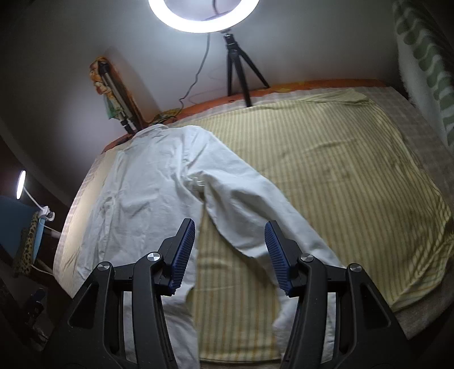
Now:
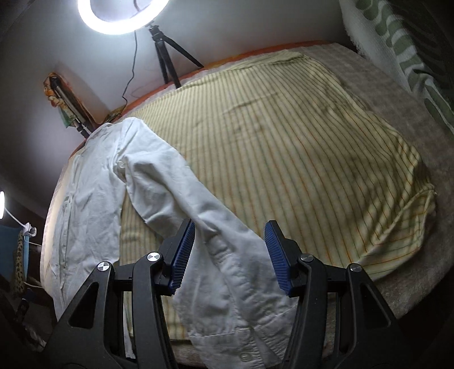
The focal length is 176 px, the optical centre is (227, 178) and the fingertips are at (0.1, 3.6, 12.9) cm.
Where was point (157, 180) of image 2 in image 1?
[262, 214]
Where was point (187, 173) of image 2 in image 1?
[291, 209]
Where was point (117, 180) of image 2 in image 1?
[190, 197]
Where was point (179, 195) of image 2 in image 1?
[289, 233]
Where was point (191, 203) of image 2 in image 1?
[302, 241]
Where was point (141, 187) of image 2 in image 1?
[241, 218]
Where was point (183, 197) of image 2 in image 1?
[293, 235]
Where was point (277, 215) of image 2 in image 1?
[362, 255]
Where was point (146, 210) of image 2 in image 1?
[242, 241]
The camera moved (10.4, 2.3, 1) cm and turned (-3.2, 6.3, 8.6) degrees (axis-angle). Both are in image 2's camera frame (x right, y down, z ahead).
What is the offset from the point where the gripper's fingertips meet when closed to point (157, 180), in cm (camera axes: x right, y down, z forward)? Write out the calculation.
Match in image 1: (262, 214)
Lens distortion: small
Without the rotation = (262, 214) rotated by (3.2, -6.3, -8.6) degrees = (246, 199)
Shift in x = 246 − 157 = 89 px
Pixels from centre = 246 − 227 = 19 px
Depth = (focal length × move right − pixels from centre × move ahead) ÷ shift = (176 × 10.4 − 19 × 1) ÷ 89 = (1830.4 − 19) ÷ 89 = 1811.4 ÷ 89 = 20.4 cm
Right of the camera ≈ -8.5 cm
Down from the camera ≈ 0.3 cm
From the fingertips = (right, down, depth) − fingertips = (-8.5, 0.3, 20.4) − (0.1, 3.6, 12.9) = (-8.6, -3.3, 7.5) cm
Between the fingers? no
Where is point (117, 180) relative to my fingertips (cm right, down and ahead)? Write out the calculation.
Match in image 1: (190, 197)
Lens distortion: too large to triangulate
Estimated depth ≈ 25.9 cm
Right of the camera ≈ -19.0 cm
Down from the camera ≈ 0.4 cm
From the fingertips = (right, down, depth) − fingertips = (-19.0, 0.4, 25.9) − (0.1, 3.6, 12.9) = (-19.1, -3.2, 13.0) cm
Between the fingers? no
